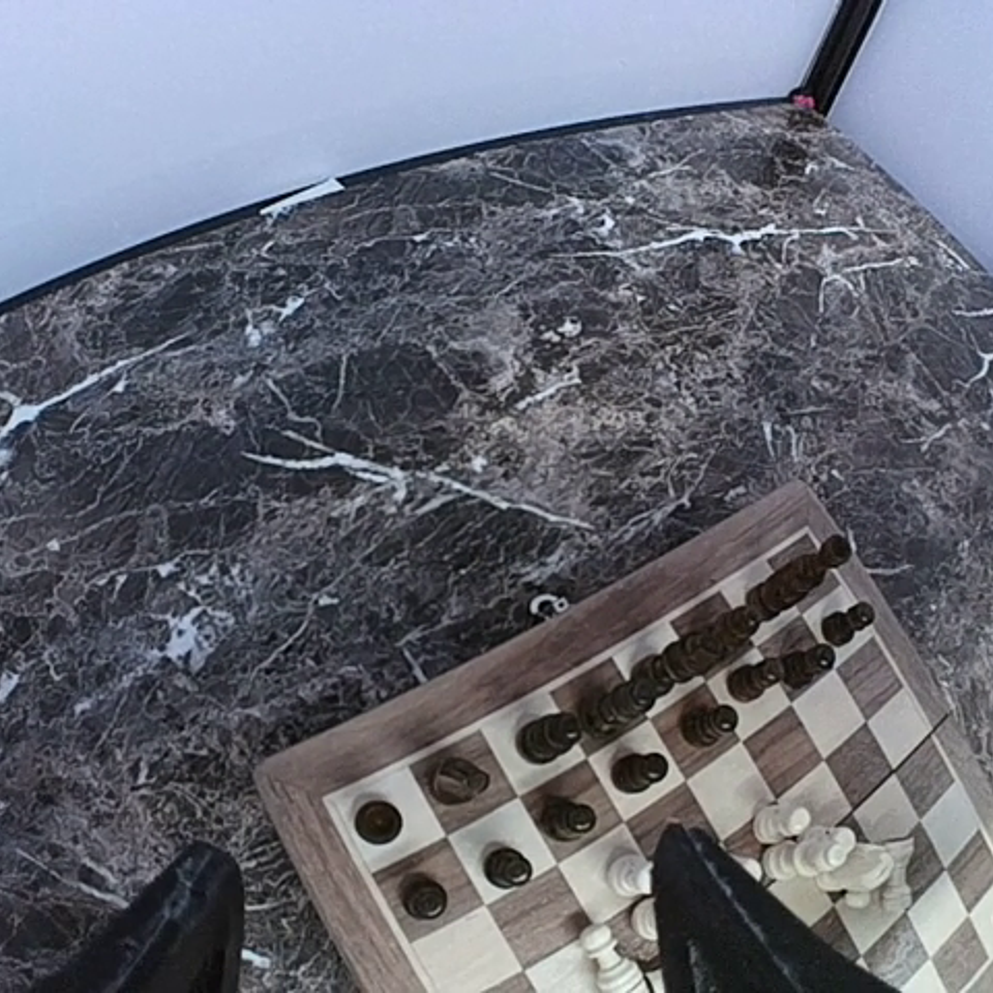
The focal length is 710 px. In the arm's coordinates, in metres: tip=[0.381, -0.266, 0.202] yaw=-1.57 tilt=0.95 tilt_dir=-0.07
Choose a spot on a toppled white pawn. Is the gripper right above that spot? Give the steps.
Toppled white pawn: pixel (778, 822)
Where the gripper would land: (404, 874)
Offset right in the image ≈ 0.148 m
Offset up in the image ≈ 0.009 m
Image right, in the arm's axes = (cos(yaw), sin(yaw)) = (cos(-1.57), sin(-1.57)) = (0.001, -1.000)
Image up, in the arm's axes = (-sin(yaw), cos(yaw)) = (1.000, 0.001)
Move = offset right * image right + offset up * image up = 0.148 * (0.001, -1.000) + 0.009 * (1.000, 0.001) = (0.009, -0.148) m
Goal = tip + move = (0.381, -0.266) + (0.009, -0.148) = (0.390, -0.414) m
Length of the move = sqrt(0.009^2 + (-0.148)^2) = 0.148 m
Lined up (within 0.02 m)? 0.148 >= 0.02, so no
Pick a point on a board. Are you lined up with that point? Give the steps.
Board: pixel (861, 745)
Where the gripper would land: (404, 874)
Offset right in the image ≈ 0.201 m
Offset up in the image ≈ 0.037 m
Image right, in the arm's axes = (cos(yaw), sin(yaw)) = (cos(-1.57), sin(-1.57)) = (0.001, -1.000)
Image up, in the arm's axes = (-sin(yaw), cos(yaw)) = (1.000, 0.001)
Move = offset right * image right + offset up * image up = 0.201 * (0.001, -1.000) + 0.037 * (1.000, 0.001) = (0.037, -0.201) m
Goal = tip + move = (0.381, -0.266) + (0.037, -0.201) = (0.418, -0.467) m
Length of the move = sqrt(0.037^2 + (-0.201)^2) = 0.204 m
Lined up (within 0.02 m)? 0.204 >= 0.02, so no
